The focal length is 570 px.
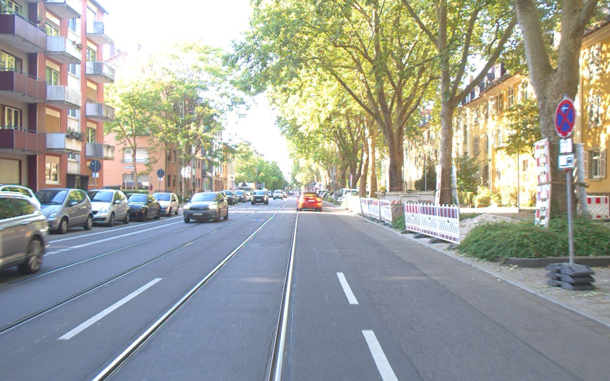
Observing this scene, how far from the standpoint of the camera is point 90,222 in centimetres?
2330

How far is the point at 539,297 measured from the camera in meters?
8.77

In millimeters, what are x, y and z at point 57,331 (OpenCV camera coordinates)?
(-2746, 1488, 6420)

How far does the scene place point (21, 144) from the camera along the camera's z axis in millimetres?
30002

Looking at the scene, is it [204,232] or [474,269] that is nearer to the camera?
[474,269]

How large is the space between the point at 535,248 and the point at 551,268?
2.15 metres

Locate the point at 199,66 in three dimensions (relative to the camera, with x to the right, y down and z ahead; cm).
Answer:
(-1122, -1259, 6090)

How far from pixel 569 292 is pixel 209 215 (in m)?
21.3

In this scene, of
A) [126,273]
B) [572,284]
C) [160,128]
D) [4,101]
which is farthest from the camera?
[160,128]

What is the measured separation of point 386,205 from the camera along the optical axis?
2654cm

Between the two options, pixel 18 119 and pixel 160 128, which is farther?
pixel 160 128

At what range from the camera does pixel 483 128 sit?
56.1m

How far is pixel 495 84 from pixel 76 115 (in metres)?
33.9

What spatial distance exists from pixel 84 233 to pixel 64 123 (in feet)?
58.2

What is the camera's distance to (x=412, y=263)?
12718 mm

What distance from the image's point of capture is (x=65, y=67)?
123ft

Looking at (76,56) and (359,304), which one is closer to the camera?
(359,304)

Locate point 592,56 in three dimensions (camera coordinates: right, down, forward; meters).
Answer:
(17.23, -7.65, 33.95)

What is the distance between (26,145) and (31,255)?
22644 millimetres

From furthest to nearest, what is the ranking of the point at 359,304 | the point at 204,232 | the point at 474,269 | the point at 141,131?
1. the point at 141,131
2. the point at 204,232
3. the point at 474,269
4. the point at 359,304

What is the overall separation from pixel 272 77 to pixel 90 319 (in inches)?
1171

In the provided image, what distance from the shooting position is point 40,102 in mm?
32460

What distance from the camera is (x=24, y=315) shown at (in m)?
7.25
